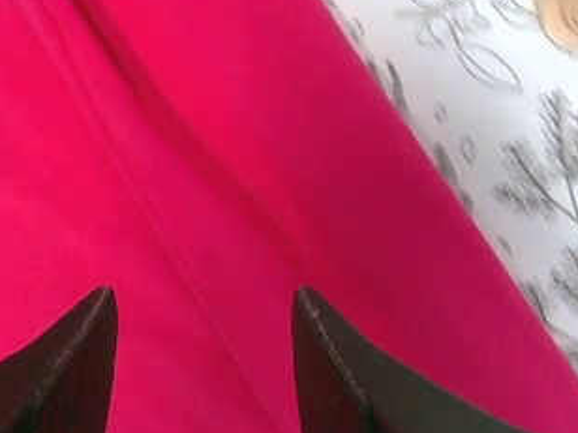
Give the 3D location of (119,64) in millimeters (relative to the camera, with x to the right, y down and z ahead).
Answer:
(-54, -48, 229)

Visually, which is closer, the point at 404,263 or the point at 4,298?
the point at 404,263

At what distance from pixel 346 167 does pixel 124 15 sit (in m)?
0.084

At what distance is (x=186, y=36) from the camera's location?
225 millimetres

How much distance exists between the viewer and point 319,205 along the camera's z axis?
225mm

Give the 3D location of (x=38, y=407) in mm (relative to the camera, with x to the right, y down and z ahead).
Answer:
(-29, 22, 83)

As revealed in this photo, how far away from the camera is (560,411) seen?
221 millimetres

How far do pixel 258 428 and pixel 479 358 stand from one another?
0.072m

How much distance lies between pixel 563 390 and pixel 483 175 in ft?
0.216

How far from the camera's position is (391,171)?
8.71 inches

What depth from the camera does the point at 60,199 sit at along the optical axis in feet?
0.787

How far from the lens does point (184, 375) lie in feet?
0.785

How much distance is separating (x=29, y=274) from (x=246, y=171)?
0.085 metres

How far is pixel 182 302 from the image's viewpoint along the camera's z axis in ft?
0.776

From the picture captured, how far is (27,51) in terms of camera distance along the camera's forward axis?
0.773 feet

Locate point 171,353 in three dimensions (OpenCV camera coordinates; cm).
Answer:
(-3.9, 4.5, 23.9)

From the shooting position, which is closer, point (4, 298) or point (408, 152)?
point (408, 152)

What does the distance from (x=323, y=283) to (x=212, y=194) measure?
44 mm

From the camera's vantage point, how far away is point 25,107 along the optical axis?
23.8cm

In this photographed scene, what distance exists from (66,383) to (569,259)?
16.5 centimetres
